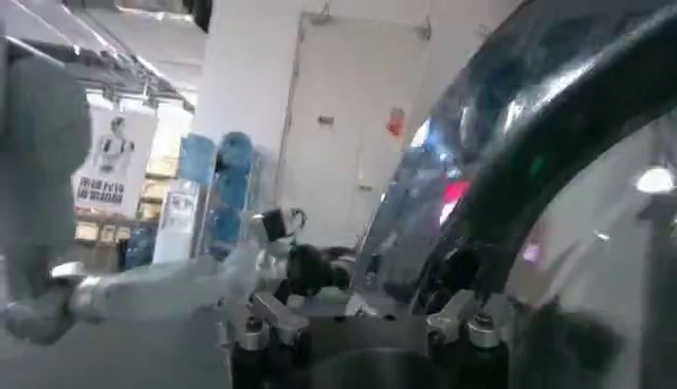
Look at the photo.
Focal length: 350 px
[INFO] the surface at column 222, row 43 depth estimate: 405.6 cm
